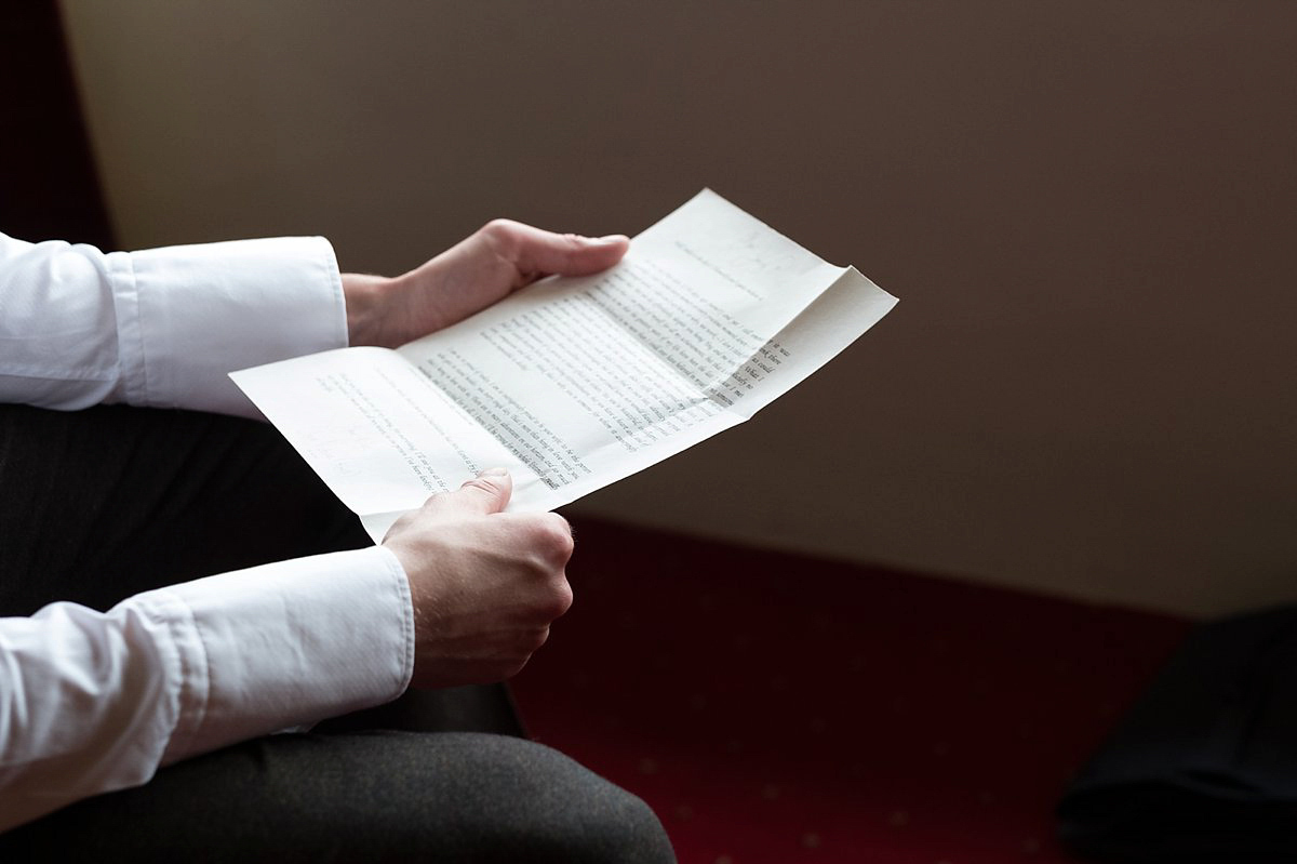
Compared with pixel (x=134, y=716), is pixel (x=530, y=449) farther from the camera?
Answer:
Yes
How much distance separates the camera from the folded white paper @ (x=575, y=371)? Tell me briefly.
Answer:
I'd say 83.3 cm.
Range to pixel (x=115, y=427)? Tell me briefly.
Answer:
Depth: 85.4 cm.
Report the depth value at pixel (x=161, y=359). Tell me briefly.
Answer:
The camera is 85.7 cm from pixel (x=161, y=359).
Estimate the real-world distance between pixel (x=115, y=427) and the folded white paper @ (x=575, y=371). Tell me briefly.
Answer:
Best guess: 20.3 cm.
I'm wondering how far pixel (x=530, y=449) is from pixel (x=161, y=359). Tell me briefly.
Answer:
I'd say 17.9 cm.
